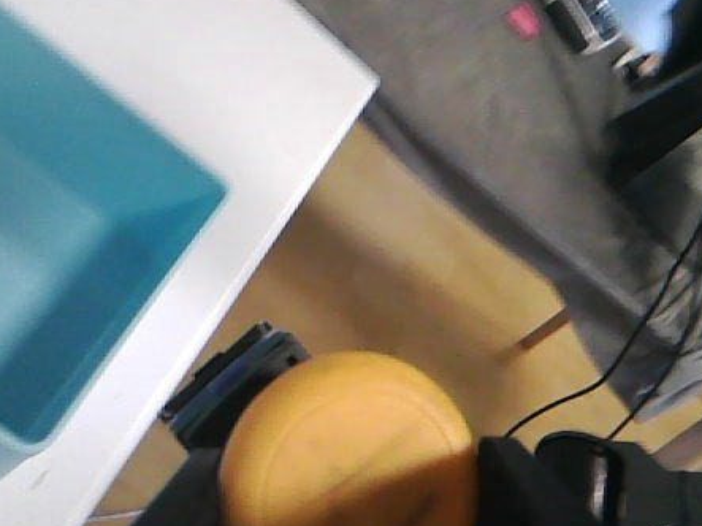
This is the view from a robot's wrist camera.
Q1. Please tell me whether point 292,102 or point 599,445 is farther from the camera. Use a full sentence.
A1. In this photo, of point 292,102 and point 599,445, the more distant one is point 292,102.

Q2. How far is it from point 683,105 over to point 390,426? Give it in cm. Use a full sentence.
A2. Point 683,105 and point 390,426 are 8.9 centimeters apart.

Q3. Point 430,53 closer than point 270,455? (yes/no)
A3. No

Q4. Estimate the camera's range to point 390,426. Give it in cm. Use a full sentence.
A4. The z-distance from the camera to point 390,426 is 9.6 centimeters.

